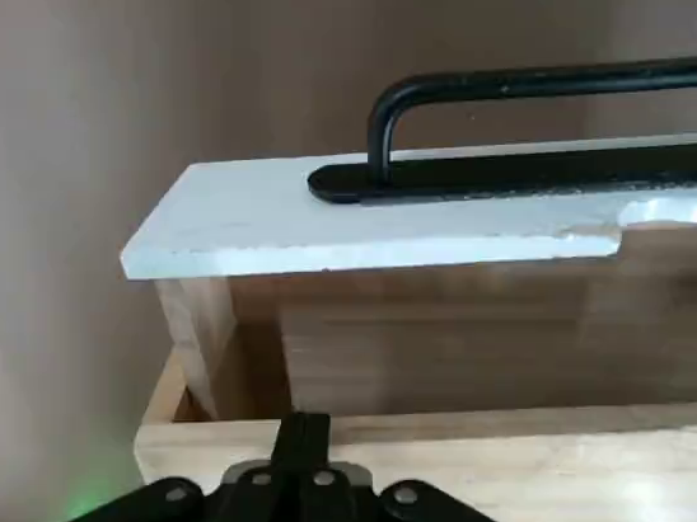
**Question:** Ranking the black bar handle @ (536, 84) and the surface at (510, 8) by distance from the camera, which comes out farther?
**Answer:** Looks like the surface at (510, 8).

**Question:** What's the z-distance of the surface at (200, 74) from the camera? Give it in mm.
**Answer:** Estimated at 296 mm.

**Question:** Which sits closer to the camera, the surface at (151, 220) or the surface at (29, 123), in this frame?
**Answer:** Should be the surface at (151, 220).

